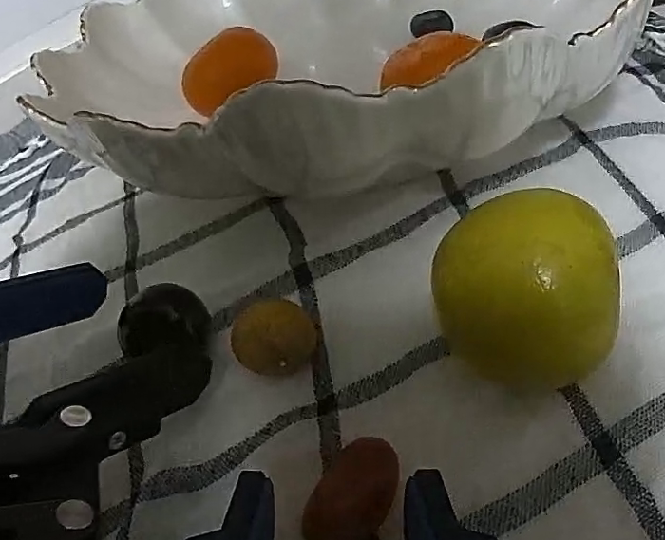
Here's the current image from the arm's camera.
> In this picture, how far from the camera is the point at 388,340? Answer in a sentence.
The camera is 16.5 cm from the point at 388,340.
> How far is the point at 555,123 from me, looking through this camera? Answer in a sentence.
The point at 555,123 sits about 22.3 cm away.
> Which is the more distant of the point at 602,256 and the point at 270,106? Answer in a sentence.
The point at 270,106 is the farther one.
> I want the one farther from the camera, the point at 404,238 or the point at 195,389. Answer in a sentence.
The point at 404,238 is farther.
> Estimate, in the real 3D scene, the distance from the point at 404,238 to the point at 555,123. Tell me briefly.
Just about 8.8 cm.
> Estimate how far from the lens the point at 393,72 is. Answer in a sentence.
That's 20.4 cm.
